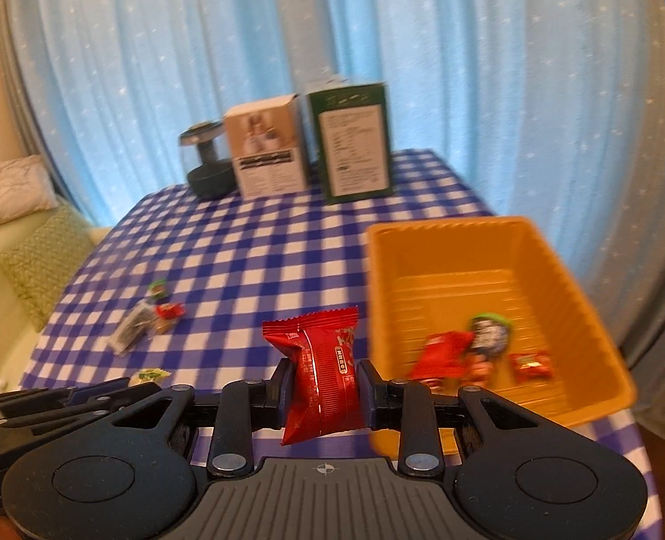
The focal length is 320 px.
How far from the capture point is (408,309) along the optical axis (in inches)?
14.45

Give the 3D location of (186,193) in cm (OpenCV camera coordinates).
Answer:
(-37.1, -19.9, 76.8)

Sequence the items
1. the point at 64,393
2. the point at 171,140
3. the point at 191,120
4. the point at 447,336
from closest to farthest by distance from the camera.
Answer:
the point at 64,393 < the point at 447,336 < the point at 191,120 < the point at 171,140

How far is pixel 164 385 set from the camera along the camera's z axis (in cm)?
32.3

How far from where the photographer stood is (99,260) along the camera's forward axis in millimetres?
568

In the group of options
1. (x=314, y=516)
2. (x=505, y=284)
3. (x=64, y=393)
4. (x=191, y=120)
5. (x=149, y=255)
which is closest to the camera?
(x=314, y=516)

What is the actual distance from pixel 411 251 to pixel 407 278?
3.5 cm

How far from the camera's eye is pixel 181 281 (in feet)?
1.543

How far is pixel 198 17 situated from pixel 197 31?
0.141 ft

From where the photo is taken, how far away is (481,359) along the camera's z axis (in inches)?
10.60

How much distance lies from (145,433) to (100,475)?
17 mm

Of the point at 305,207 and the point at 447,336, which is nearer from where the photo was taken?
the point at 447,336

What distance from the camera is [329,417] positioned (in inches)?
4.66

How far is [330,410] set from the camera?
11.9 cm

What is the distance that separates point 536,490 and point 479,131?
902mm

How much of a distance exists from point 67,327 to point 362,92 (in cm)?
62.1

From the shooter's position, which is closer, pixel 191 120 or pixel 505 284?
pixel 505 284

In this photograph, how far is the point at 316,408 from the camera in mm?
118

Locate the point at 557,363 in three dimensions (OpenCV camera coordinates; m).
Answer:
(0.230, 0.091, 0.269)

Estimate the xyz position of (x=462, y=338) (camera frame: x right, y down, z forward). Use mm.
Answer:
(125, 65, 295)

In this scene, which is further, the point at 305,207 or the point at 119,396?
the point at 305,207

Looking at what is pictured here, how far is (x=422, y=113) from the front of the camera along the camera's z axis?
0.734 meters

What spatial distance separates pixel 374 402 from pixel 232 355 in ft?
0.948
